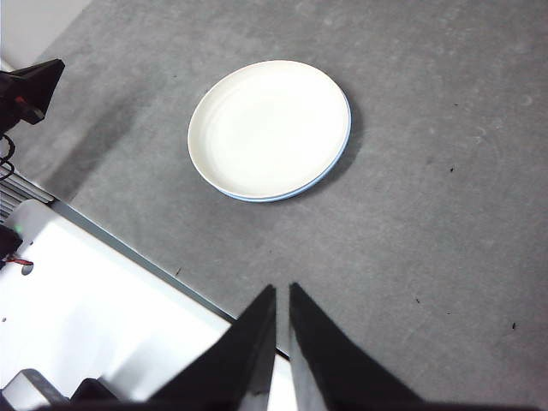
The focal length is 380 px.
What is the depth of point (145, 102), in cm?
59.7
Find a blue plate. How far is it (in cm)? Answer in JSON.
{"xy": [330, 167], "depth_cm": 43.1}
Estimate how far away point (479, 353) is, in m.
0.339
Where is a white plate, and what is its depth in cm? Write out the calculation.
Location: (270, 128)
Endpoints: (213, 186), (325, 74)
Apparent size = √((325 − 213)² + (186 − 74)²) = 158 px
Actual size ≈ 19.8 cm
Distance = focal length × actual size ÷ apparent size = 380 × 19.8 ÷ 158 = 47.6 cm
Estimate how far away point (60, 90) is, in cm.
66.8
